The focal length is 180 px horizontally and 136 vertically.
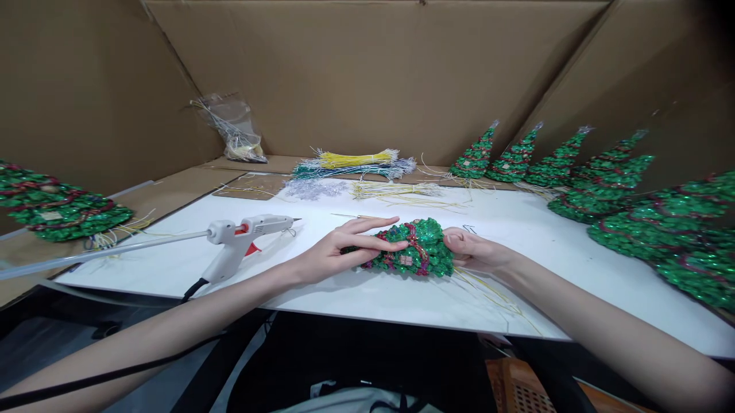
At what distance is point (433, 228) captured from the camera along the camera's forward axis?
22.7cm

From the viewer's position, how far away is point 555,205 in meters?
0.413

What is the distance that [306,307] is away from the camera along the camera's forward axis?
21.8 centimetres

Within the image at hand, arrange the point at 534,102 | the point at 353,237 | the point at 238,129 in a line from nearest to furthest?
the point at 353,237
the point at 534,102
the point at 238,129

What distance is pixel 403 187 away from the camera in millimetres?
462

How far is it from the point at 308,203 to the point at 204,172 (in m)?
0.370

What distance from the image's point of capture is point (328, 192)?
1.464ft

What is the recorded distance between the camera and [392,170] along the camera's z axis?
1.737ft

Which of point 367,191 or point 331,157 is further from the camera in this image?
point 331,157

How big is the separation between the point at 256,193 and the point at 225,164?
27.0 cm

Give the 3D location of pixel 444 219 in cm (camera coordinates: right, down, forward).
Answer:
(16.4, 3.3, 37.3)

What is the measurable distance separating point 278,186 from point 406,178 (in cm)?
35.2

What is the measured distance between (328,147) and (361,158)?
0.512ft

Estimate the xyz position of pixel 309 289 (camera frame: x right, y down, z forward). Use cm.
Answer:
(-7.3, 14.3, 23.6)

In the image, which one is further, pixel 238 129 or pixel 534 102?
pixel 238 129

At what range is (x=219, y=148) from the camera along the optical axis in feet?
2.018

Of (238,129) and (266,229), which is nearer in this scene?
(266,229)

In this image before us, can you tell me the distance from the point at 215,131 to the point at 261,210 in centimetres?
48.5

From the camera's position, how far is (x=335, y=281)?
247 millimetres

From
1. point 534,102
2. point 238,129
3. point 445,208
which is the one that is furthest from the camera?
point 238,129

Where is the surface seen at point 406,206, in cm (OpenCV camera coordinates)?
(9.2, -0.3, 40.8)

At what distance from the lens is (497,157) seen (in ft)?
1.854

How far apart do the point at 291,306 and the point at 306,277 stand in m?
0.074
